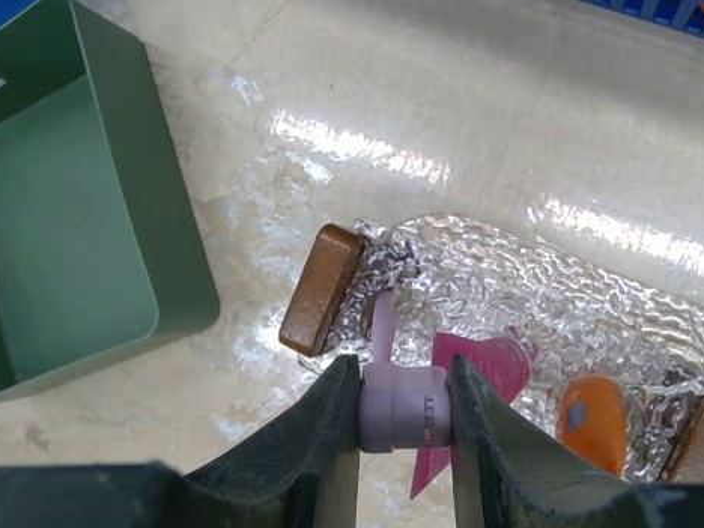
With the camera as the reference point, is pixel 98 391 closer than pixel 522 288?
No

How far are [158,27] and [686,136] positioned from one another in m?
0.33

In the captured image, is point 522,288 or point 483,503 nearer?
point 483,503

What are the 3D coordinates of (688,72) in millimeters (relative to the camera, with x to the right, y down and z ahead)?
(167, -95, 282)

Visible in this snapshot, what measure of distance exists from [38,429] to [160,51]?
276 mm

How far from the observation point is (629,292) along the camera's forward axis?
0.29 metres

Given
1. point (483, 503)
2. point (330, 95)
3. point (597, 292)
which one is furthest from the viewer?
point (330, 95)

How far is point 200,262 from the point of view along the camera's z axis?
37.7cm

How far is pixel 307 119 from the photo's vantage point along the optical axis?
362 mm

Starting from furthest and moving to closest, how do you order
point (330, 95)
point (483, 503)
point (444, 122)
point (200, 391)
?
point (200, 391)
point (330, 95)
point (444, 122)
point (483, 503)

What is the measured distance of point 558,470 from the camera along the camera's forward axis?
74 millimetres

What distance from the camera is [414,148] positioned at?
13.21 inches

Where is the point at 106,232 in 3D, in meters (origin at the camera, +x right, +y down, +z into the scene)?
(-0.164, -0.021, 0.415)

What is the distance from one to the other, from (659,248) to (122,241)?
1.085ft

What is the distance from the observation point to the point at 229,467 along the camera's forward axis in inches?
3.11

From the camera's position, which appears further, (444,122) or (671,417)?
(444,122)

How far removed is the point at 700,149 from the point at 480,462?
26.6 centimetres

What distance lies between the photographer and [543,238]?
30.7 cm

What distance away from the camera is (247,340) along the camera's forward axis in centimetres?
37.4

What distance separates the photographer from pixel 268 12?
37.4cm

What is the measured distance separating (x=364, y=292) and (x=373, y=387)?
14.6cm

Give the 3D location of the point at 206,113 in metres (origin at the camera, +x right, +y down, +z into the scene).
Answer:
(-0.090, -0.094, 0.389)

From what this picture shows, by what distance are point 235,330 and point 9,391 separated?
0.470 feet
